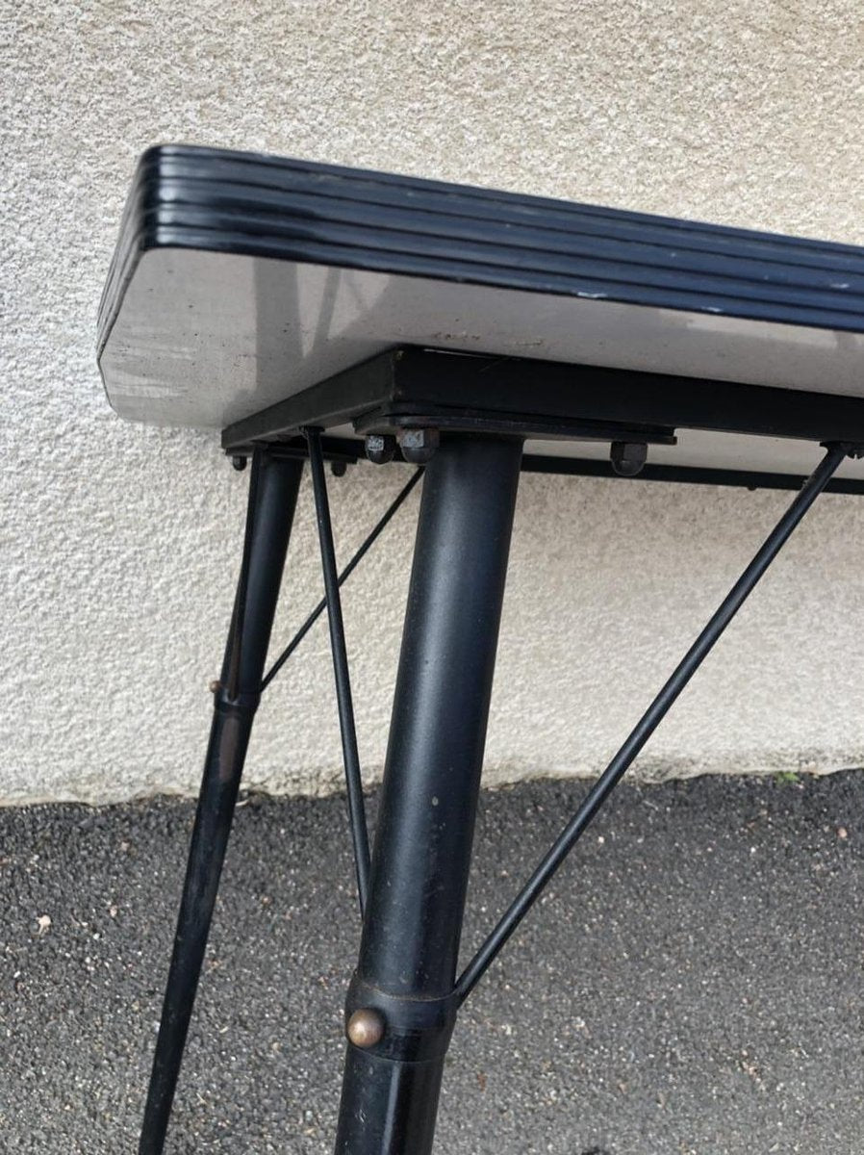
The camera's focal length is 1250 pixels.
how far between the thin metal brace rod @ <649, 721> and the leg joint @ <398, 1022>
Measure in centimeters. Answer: 17.0
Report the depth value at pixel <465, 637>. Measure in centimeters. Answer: 50.4
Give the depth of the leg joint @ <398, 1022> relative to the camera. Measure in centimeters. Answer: 49.5
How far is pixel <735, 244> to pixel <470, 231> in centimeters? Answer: 8.9
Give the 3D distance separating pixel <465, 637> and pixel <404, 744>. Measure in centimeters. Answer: 5.0
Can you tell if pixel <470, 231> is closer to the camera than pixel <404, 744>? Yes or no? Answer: yes
